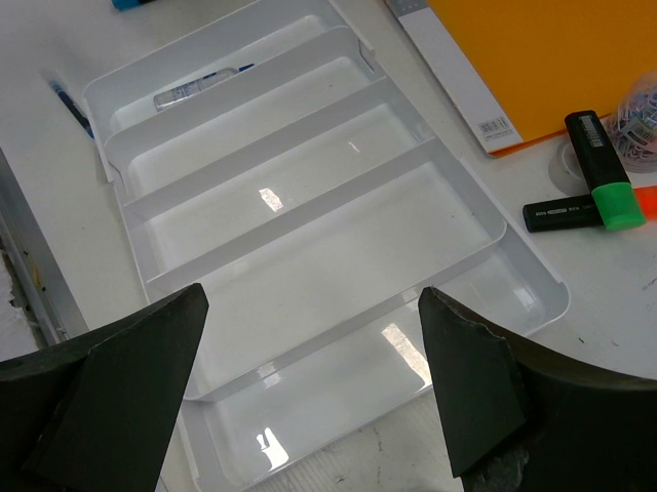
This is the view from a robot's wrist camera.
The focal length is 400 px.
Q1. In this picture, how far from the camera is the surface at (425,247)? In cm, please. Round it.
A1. about 33 cm

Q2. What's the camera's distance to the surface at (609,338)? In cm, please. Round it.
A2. about 28 cm

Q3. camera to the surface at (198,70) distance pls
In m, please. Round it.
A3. about 0.45 m

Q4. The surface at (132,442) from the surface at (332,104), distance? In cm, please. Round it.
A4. about 32 cm

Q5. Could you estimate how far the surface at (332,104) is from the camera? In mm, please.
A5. about 360 mm

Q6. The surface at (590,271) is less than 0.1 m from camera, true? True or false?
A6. false

